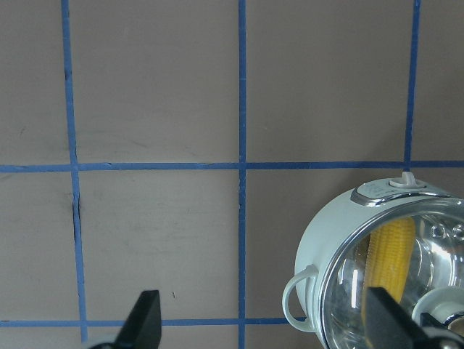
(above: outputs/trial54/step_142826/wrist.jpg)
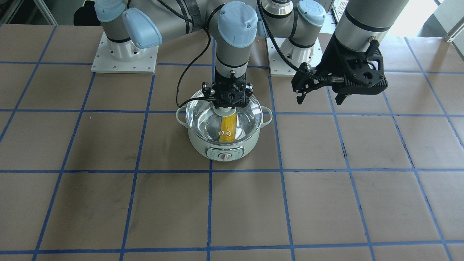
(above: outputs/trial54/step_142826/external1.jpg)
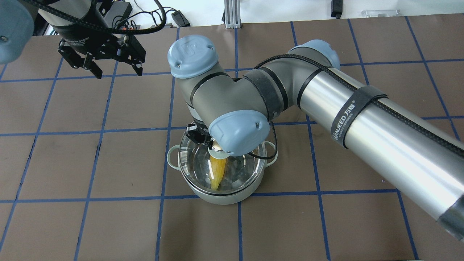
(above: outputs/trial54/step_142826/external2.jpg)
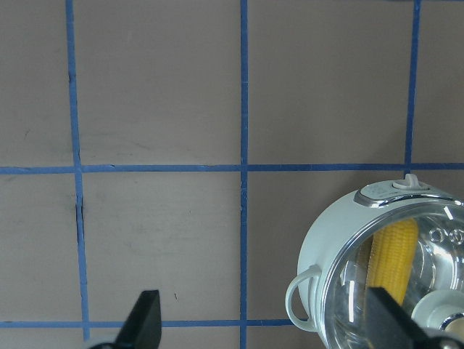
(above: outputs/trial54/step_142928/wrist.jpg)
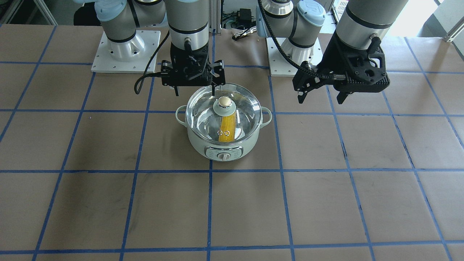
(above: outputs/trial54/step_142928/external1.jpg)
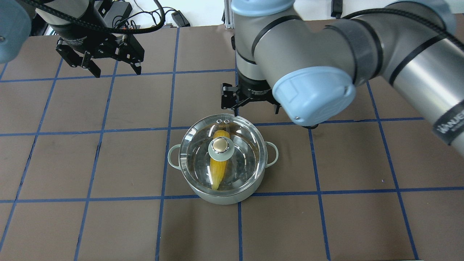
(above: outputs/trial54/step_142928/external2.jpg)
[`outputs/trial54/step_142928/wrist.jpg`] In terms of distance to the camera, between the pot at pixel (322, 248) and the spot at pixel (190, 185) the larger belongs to the spot at pixel (190, 185).
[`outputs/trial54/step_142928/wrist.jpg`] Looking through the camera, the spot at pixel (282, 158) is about 19.2 inches away.
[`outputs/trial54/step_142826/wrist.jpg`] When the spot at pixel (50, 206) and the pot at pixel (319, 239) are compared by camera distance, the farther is the spot at pixel (50, 206).
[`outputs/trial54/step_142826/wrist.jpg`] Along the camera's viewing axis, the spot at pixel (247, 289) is 20.0 inches out.
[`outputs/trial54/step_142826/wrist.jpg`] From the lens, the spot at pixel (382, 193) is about 15.3 inches away.
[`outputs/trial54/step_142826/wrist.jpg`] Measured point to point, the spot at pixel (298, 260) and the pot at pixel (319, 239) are 2.3 inches apart.
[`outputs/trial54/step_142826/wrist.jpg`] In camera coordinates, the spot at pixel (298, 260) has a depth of 18.0 inches.
